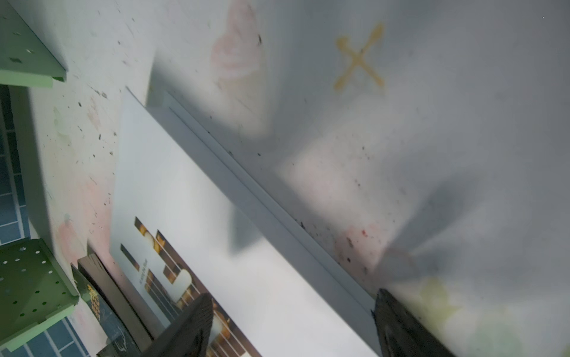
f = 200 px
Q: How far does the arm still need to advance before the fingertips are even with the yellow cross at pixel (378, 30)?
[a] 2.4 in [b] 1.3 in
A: b
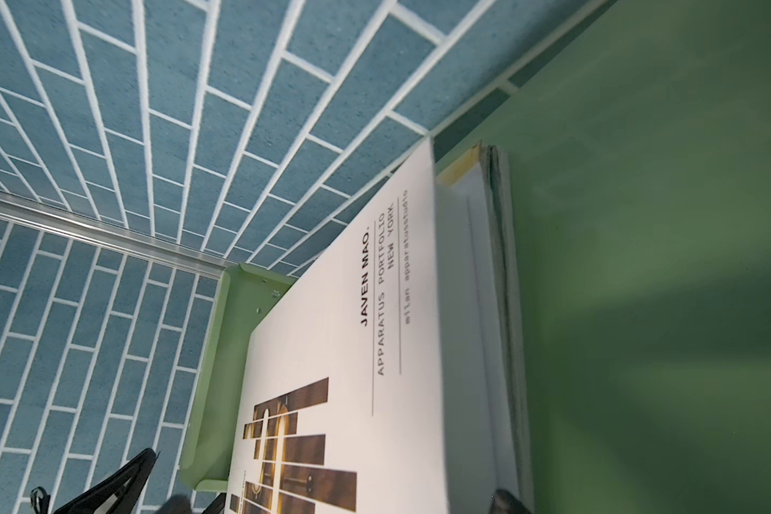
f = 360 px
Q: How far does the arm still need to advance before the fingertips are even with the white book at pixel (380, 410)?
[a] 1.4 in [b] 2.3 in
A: a
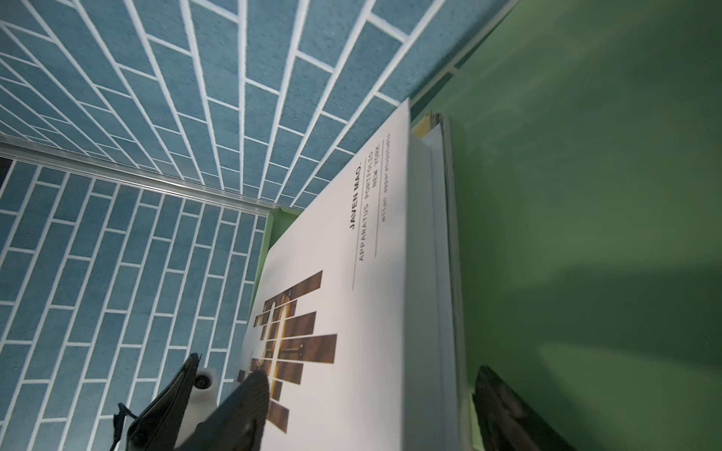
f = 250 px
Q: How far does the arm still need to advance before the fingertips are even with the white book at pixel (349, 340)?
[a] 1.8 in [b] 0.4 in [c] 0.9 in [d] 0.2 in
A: c
